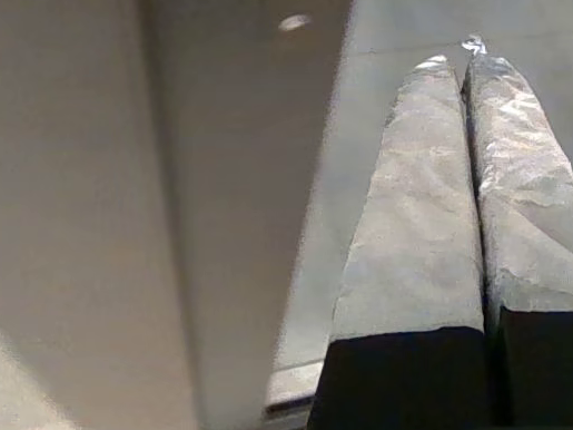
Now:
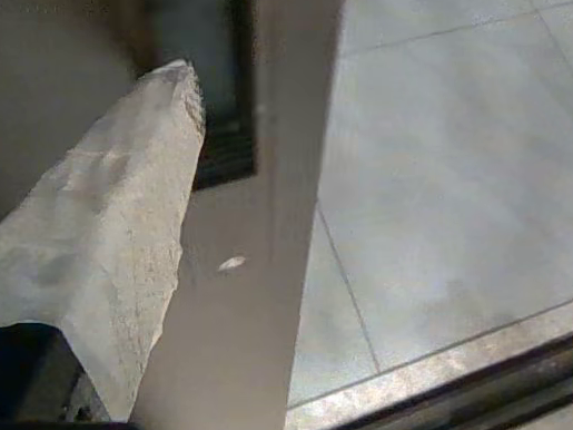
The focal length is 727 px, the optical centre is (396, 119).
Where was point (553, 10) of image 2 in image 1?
[567, 35]
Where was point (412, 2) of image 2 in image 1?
[434, 13]
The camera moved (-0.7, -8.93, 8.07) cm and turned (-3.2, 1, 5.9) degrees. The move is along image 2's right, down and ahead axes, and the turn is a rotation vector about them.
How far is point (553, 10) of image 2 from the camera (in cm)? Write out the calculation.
In image 1: (567, 35)
Lens distortion: small
With the camera's turn undone = (567, 35) rotated by (3.2, -1, -5.9) degrees = (543, -23)
Disparity in y = -23 - 10 = -33 px
Pixels from centre = -23 - 119 = -142 px
Depth = (focal length * move down - pixels from centre * move ahead) / disparity = (727 * (-8.93) - (-142) * 8.07) / (-33) = (-6492.11 - (-1145.94)) / (-33) = -5346.17 / (-33) = 162.0 cm
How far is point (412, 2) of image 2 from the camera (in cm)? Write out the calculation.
In image 1: (434, 13)
Lens distortion: small
With the camera's turn undone = (434, 13) rotated by (3.2, -1, -5.9) degrees = (408, -31)
Disparity in y = -31 - 2 = -33 px
Pixels from centre = -31 - 119 = -150 px
Depth = (focal length * move down - pixels from centre * move ahead) / disparity = (727 * (-8.93) - (-150) * 8.07) / (-33) = (-6492.11 - (-1210.5)) / (-33) = -5281.61 / (-33) = 160.0 cm
